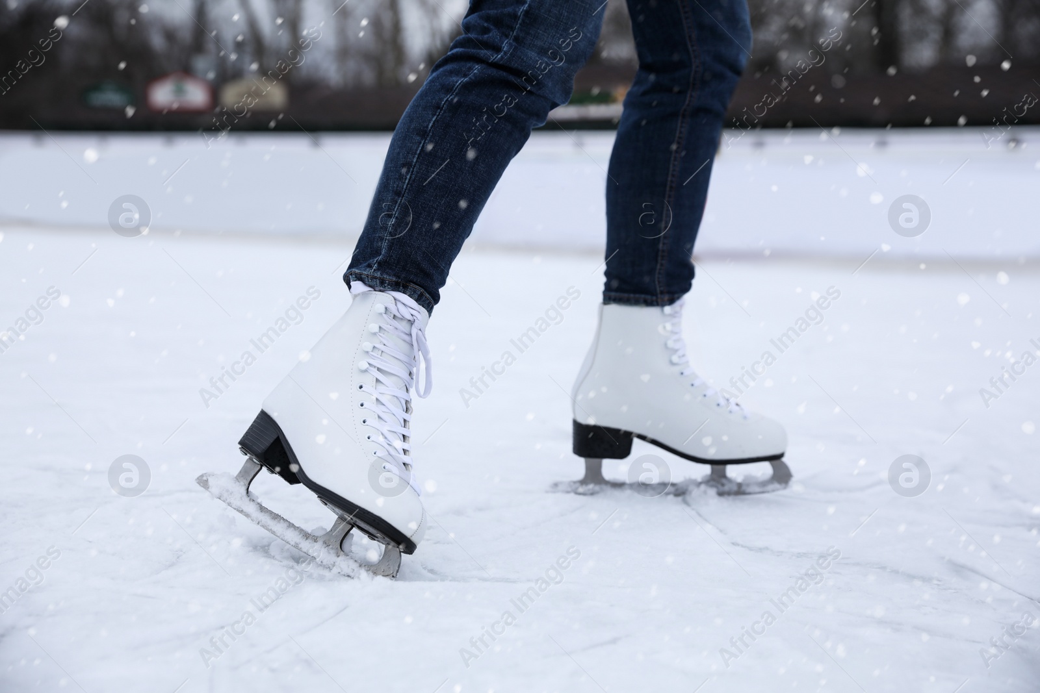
A string stretched from the white ice skate near (346, 434) to the skate heel near (268, 447) would measure 80 millimeters.
The z-distance from the camera to the spot at pixel (532, 85) is 1031 millimeters.
Weighing the white ice skate near (346, 434) against the skate blade near (678, 488) for camera distance, the nearer is the white ice skate.
In camera coordinates, the spot at pixel (405, 227) has a depth of 997 millimeters.
The spot at pixel (500, 34) is at a depth of 1021 millimeters.
From where the picture was taken, the skate heel near (268, 447) is about 1012 millimeters away.
From the look of it, the spot at pixel (568, 17) is 1039 millimeters from the camera.
